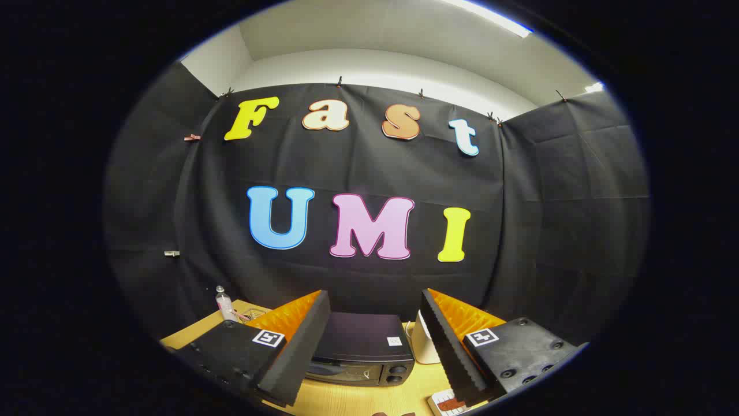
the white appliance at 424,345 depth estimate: 385 millimeters.
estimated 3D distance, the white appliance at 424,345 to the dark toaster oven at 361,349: 198 millimeters.
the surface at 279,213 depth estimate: 771 millimeters.
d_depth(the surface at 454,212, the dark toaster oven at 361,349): 569 millimeters.
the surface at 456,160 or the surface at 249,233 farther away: The surface at 456,160.
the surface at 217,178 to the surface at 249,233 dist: 389 millimeters.
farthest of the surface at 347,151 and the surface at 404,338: The surface at 347,151.
